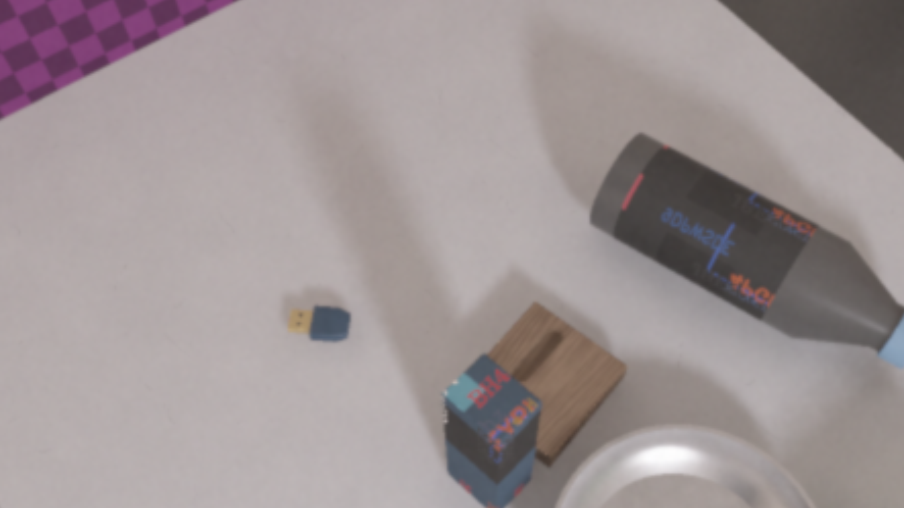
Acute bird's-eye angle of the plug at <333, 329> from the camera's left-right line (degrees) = 6
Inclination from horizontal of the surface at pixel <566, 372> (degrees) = 0
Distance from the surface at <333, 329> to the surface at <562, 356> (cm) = 12
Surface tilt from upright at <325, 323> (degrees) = 89
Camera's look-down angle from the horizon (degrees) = 58
